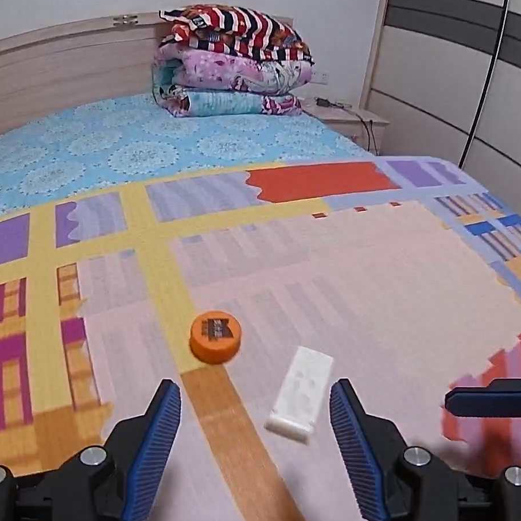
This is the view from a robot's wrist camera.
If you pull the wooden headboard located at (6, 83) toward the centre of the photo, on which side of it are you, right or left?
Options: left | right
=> right
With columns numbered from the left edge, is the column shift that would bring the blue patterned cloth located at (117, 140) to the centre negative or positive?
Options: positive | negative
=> positive
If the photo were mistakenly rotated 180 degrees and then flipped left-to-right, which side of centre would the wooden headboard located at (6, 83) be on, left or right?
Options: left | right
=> left
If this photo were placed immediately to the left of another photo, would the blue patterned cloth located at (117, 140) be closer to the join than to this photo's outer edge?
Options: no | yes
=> no
